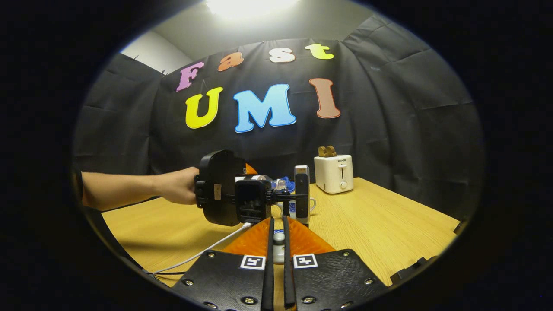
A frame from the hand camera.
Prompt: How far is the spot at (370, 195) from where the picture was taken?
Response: 0.408 m.

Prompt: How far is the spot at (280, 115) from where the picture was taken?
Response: 0.741 m.

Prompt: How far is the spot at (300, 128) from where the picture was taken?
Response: 0.735 m.

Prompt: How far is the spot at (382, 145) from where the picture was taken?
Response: 0.647 m.

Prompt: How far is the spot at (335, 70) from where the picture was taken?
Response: 0.715 m.

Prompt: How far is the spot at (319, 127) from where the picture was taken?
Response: 0.732 m.

